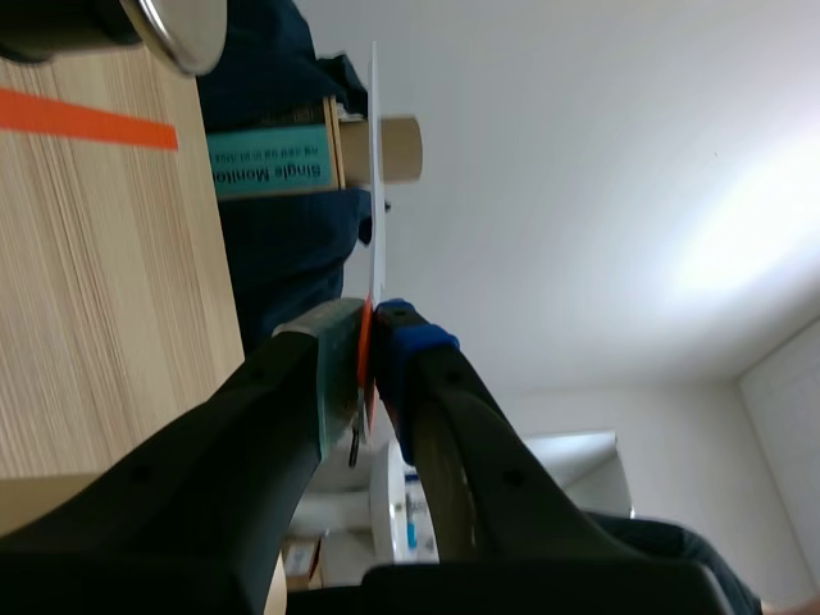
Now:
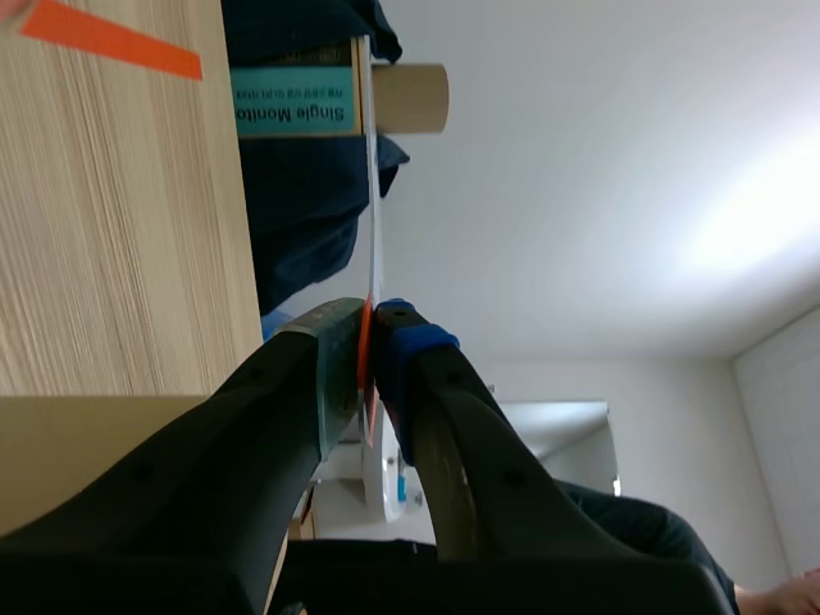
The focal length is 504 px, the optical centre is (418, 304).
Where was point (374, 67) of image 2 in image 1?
[347, 123]
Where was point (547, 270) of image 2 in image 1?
[542, 303]
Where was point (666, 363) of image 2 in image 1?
[671, 387]
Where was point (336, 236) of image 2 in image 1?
[322, 286]
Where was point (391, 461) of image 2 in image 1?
[399, 507]
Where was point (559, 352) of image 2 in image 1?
[561, 384]
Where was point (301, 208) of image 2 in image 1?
[283, 262]
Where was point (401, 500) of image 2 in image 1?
[412, 547]
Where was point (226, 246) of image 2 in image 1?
[207, 306]
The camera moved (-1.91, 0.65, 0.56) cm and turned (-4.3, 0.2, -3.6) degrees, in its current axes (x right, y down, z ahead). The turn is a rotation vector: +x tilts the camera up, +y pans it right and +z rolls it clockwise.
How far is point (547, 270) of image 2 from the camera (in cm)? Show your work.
Same point in image 1: (542, 303)
Lens distortion: small
Without the rotation = (542, 303) rotated by (4.3, -0.2, 3.6) degrees = (541, 273)
Disparity in x = 541 - 547 = -6 px, too small to triangulate
Depth ≈ 175.9 cm
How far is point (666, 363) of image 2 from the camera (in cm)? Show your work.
Same point in image 1: (671, 387)
Lens distortion: small
Without the rotation = (671, 387) rotated by (4.3, -0.2, 3.6) degrees = (662, 364)
Disparity in x = 662 - 666 = -4 px, too small to triangulate
Depth ≈ 253.2 cm
